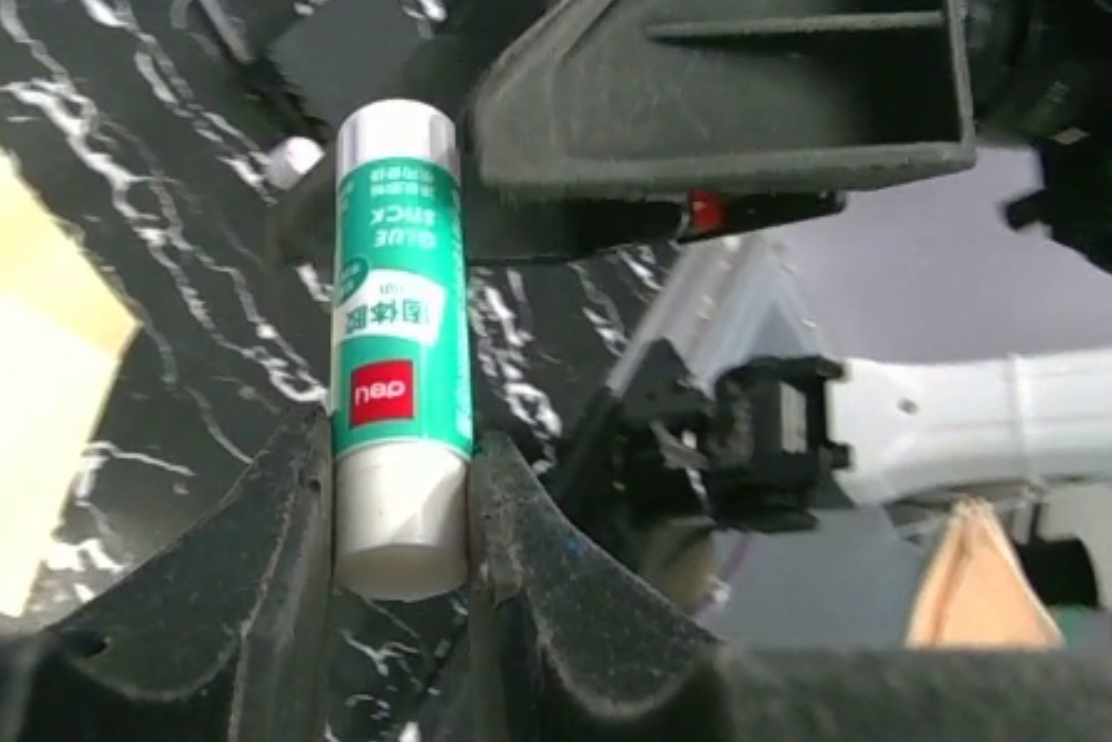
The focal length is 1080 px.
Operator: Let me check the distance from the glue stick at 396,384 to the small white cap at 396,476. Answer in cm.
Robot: 1.3 cm.
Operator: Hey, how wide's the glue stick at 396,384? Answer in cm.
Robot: 1.8 cm.
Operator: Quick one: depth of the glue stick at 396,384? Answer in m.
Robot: 0.138 m.
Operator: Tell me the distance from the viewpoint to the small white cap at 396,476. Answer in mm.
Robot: 130 mm.
